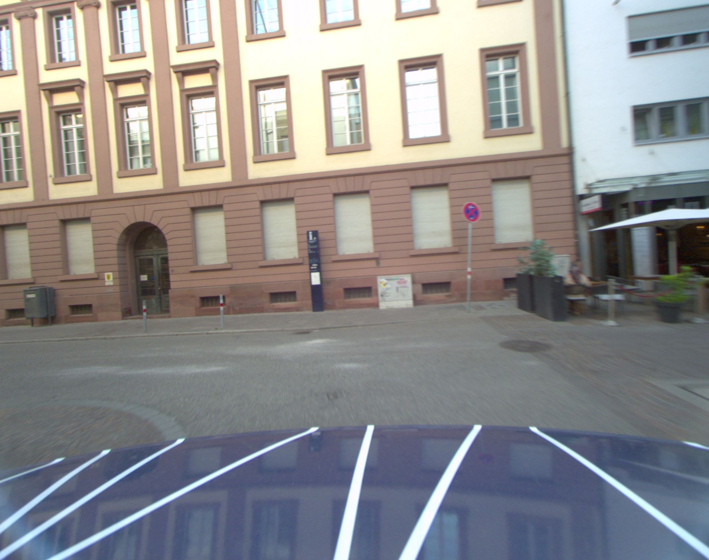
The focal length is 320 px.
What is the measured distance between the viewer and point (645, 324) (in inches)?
264

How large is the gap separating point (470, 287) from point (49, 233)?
15977mm

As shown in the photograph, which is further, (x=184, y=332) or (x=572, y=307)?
(x=184, y=332)

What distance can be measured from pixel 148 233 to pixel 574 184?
55.0 feet

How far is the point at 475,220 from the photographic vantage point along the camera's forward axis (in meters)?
8.73

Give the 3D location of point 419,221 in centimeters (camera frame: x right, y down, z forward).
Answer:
(229, -206, 1084)

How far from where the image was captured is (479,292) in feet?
34.1

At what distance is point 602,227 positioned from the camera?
35.3ft

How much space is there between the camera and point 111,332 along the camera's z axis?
36.4 feet

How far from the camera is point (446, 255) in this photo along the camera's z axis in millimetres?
10467

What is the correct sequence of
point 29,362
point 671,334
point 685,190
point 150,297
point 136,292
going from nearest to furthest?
point 671,334
point 29,362
point 685,190
point 136,292
point 150,297

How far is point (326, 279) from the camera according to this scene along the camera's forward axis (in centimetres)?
1121

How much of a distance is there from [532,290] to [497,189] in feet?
13.9

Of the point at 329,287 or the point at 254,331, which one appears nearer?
the point at 254,331

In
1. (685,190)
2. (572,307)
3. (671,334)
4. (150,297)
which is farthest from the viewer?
(150,297)

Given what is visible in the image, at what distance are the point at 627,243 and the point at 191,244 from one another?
616 inches

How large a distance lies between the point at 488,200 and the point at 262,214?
313 inches

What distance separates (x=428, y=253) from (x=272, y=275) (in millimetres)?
5602

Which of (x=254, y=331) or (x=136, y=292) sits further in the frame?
(x=136, y=292)

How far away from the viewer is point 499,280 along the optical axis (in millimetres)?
10254

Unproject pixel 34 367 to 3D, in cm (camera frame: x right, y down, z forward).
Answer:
(-694, 188, 737)

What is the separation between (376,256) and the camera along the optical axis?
10.9 m

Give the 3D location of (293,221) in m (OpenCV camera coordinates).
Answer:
(-2.17, -2.12, 11.54)
